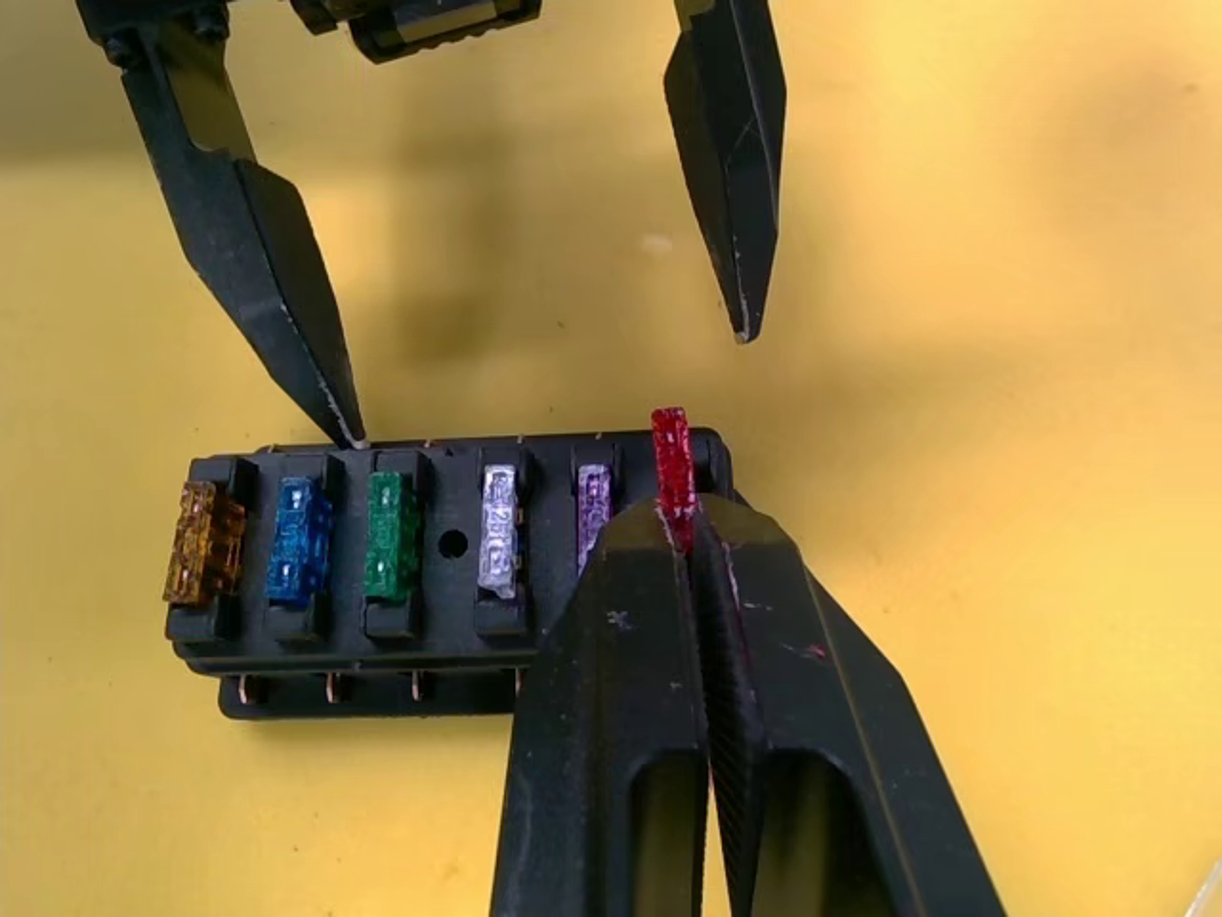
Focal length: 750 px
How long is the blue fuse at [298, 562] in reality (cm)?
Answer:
approx. 1.9 centimeters
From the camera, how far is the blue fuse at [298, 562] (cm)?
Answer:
approx. 11.3 centimeters
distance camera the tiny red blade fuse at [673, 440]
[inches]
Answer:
approx. 4.3 inches
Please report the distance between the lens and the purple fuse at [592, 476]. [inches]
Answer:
approx. 4.5 inches
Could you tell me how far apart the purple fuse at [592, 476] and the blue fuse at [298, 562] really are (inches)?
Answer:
approx. 1.8 inches
